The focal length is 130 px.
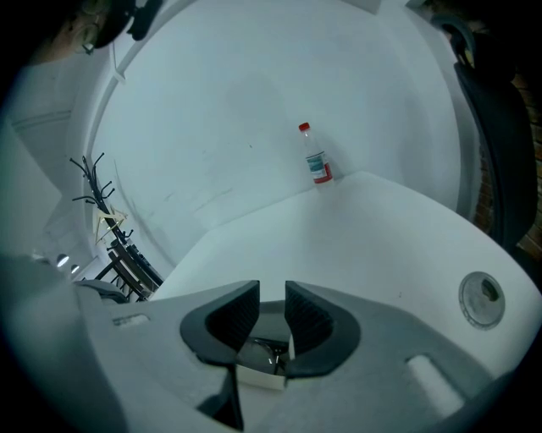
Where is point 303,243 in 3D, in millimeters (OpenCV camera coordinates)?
(70, 63, 275)

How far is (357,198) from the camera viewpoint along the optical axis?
1.022 feet

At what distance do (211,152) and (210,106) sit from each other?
210 millimetres

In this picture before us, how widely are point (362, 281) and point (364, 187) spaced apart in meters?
0.305

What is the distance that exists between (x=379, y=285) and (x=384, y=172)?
551 mm

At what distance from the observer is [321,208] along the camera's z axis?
1.179ft

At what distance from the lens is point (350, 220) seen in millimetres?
260

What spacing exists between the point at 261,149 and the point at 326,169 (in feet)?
0.890

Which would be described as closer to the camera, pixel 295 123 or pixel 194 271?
pixel 194 271

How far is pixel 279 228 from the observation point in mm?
371

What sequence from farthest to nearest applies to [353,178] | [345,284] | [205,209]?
[205,209], [353,178], [345,284]

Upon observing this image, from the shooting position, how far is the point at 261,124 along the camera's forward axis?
0.443 meters

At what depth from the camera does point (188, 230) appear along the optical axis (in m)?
0.727

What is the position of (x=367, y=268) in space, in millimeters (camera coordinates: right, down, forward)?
(142, 80, 157)

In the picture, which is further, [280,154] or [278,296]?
[280,154]

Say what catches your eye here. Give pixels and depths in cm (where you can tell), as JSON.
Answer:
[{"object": "small plastic bottle", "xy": [317, 163], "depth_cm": 37.5}, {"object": "case", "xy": [253, 374]}]

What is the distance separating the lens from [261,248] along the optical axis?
0.329 m

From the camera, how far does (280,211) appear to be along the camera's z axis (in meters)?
0.466
